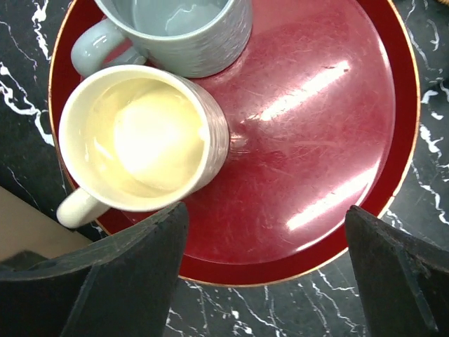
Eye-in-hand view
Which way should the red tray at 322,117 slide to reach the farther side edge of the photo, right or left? left
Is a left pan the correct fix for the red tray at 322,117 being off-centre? no
